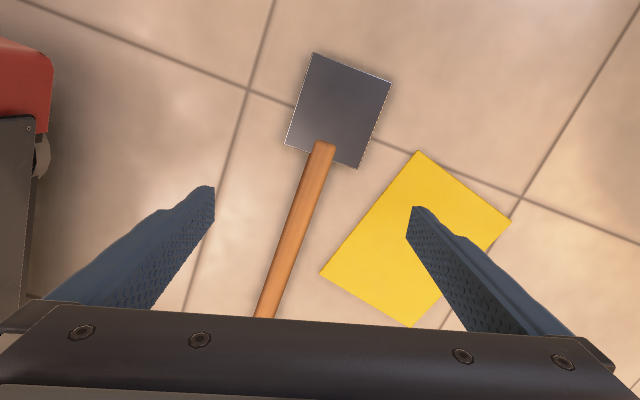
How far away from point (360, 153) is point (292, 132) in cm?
7.9

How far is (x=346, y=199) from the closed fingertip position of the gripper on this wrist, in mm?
178

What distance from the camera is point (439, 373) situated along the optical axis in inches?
2.59

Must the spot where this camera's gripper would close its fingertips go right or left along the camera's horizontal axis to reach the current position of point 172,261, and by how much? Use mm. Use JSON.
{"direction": "left", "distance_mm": 62}

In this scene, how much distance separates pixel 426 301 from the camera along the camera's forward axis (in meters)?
0.428

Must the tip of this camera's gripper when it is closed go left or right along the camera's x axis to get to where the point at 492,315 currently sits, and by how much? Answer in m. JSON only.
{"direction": "right", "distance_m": 0.068}

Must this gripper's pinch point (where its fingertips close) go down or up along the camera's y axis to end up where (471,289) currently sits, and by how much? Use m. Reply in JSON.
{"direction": "down", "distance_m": 0.029}

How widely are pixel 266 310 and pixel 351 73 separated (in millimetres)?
309

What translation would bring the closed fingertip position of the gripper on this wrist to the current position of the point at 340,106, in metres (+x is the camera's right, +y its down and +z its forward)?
(0.026, -0.109, 0.127)

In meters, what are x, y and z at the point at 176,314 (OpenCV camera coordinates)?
(-0.034, 0.027, 0.073)

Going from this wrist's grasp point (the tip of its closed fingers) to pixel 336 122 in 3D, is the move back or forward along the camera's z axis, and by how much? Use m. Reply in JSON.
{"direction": "forward", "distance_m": 0.132}

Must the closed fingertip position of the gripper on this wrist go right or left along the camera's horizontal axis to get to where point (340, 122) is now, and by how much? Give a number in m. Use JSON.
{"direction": "right", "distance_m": 0.026}

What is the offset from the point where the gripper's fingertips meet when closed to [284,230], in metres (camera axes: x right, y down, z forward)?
(-0.039, 0.028, 0.172)

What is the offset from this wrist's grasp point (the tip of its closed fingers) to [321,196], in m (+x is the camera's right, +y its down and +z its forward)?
(0.006, -0.013, 0.171)

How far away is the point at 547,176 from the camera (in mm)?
380

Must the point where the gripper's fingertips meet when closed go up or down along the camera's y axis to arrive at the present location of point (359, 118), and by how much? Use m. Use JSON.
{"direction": "up", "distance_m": 0.097}

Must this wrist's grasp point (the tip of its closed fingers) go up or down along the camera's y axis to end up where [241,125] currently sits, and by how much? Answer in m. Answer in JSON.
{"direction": "up", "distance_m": 0.092}

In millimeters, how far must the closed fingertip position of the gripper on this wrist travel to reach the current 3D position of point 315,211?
177

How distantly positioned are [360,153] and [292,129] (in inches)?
3.16

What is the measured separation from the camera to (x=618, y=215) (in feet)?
1.314
